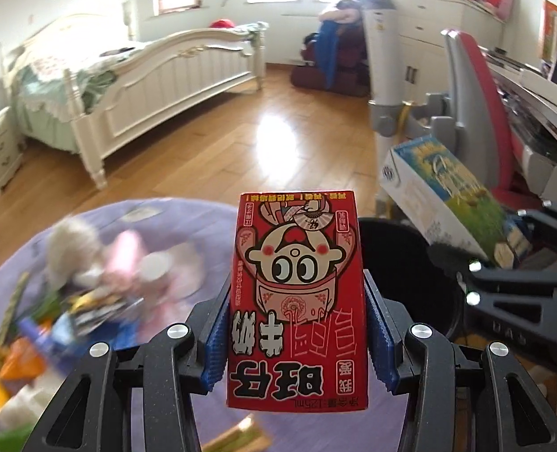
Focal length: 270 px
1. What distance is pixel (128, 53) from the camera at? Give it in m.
1.167
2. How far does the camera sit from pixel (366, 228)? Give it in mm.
466
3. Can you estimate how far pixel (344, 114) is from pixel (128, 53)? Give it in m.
1.597
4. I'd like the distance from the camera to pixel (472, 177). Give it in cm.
15.6
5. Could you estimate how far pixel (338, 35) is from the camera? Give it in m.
1.933
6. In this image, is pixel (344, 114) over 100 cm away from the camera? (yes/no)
Yes
